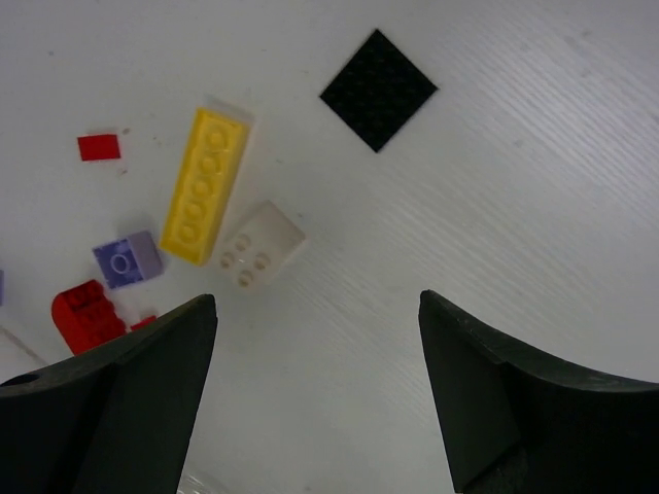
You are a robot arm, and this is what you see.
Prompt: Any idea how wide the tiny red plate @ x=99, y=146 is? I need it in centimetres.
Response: 1.6

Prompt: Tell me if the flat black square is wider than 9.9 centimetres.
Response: no

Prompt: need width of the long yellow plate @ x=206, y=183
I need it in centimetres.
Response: 3.4

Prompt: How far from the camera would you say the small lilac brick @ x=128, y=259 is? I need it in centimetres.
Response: 26.6

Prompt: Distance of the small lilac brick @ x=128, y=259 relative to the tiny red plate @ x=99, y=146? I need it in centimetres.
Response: 7.7

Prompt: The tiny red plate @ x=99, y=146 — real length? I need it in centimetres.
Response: 2.7

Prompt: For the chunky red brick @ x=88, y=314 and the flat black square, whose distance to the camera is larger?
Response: chunky red brick

